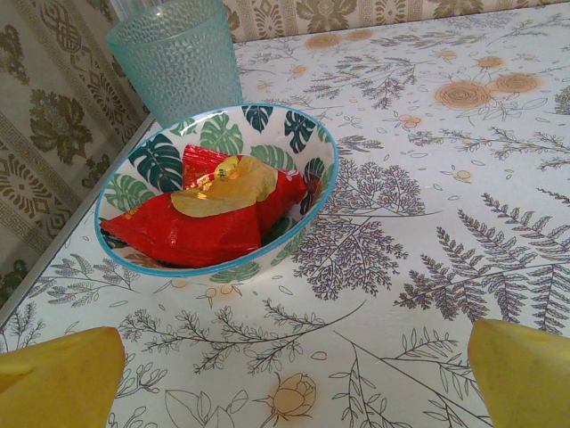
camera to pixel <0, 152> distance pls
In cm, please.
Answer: Roughly 28.0 centimetres.
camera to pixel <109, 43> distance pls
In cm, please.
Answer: Roughly 20.7 centimetres.
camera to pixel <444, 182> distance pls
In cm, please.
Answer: Roughly 21.4 centimetres.
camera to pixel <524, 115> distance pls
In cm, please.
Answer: Roughly 24.1 centimetres.
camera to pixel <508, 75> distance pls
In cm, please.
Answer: Roughly 27.7 centimetres.
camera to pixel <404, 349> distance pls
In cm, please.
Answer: Roughly 15.3 centimetres.
